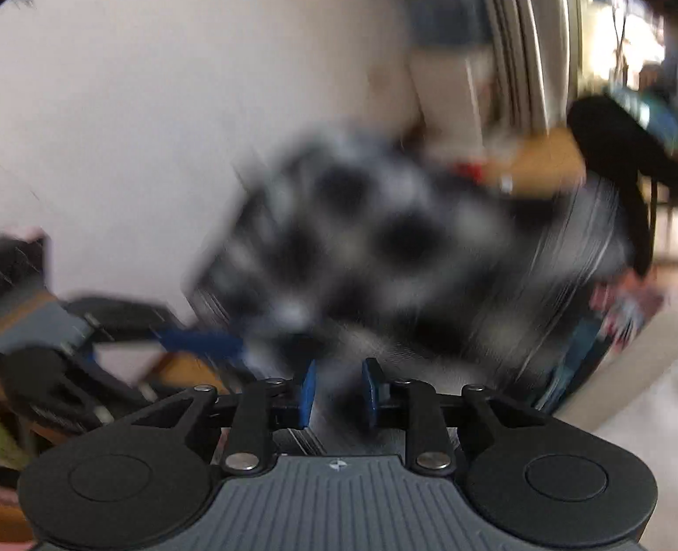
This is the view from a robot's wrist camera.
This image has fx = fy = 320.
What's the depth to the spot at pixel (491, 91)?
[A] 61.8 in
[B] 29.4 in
B
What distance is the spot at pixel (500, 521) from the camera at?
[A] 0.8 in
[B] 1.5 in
B
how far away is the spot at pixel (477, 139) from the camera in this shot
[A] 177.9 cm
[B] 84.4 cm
B
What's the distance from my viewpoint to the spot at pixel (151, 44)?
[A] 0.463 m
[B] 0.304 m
A
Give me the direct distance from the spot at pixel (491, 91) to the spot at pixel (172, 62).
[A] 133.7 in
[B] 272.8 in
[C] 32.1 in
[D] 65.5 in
C
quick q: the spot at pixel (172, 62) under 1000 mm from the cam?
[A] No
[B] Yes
B
